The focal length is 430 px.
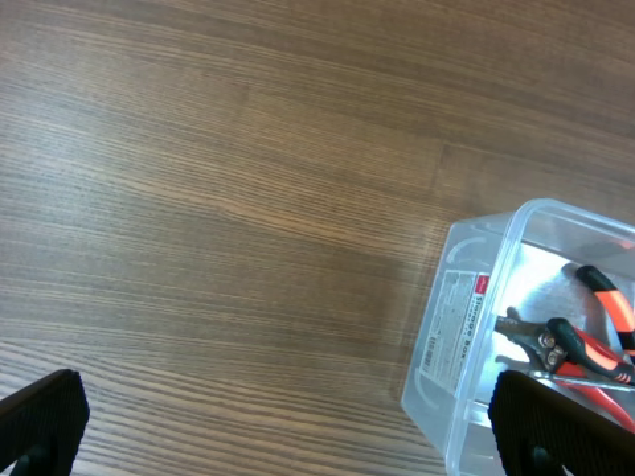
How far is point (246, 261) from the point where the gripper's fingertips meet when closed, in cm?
23.6

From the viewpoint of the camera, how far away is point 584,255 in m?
0.383

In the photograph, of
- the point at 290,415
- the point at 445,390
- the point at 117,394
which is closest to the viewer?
the point at 445,390

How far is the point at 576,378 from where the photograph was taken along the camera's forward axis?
37.5 cm

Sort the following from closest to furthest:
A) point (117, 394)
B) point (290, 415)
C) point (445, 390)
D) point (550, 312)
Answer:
point (445, 390) → point (117, 394) → point (290, 415) → point (550, 312)

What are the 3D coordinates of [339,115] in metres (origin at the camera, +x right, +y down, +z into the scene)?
(0.017, -0.096, 0.340)

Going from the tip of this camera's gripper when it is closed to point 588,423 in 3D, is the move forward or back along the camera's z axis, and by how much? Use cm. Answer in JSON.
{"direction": "back", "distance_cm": 2.4}

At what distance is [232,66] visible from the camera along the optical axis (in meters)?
0.322

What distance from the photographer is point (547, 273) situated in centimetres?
38.2

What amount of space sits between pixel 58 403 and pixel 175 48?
29.4 cm

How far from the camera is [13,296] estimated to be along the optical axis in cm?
28.9

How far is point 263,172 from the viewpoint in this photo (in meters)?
0.327

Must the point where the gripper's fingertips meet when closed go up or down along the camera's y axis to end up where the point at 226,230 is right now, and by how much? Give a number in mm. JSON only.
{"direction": "up", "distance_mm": 39}

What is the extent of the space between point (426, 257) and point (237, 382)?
0.180 metres

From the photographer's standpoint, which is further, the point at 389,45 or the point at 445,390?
the point at 389,45

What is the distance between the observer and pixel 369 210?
34.6 centimetres

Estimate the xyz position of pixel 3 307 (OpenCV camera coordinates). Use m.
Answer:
(-0.222, 0.049, 0.288)

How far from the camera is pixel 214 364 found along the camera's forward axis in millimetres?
320

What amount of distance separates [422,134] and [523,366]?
0.217 m

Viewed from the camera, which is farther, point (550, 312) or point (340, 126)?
point (550, 312)

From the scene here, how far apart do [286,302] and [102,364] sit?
5.60 inches

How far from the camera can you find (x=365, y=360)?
347mm

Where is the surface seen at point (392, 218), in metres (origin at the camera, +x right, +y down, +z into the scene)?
(0.059, -0.015, 0.351)

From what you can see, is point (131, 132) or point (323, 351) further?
point (323, 351)

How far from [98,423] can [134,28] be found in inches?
11.46

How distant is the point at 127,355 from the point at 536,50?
416 millimetres

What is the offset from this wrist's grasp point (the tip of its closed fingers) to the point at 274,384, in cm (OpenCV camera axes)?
(-2.7, 7.9, 23.6)
